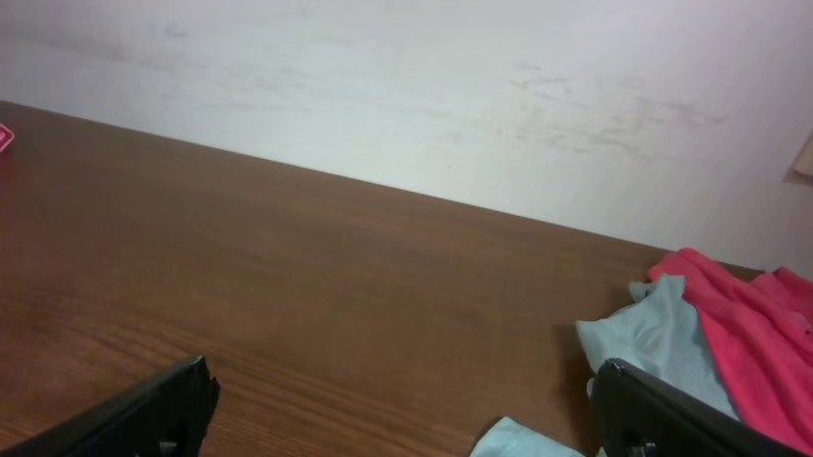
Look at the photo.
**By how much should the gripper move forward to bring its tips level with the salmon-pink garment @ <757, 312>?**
Approx. 24.4 cm.

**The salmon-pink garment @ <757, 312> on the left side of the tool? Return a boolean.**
false

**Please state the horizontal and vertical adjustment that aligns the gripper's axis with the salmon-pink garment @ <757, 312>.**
Right 32.9 cm, then down 15.9 cm.

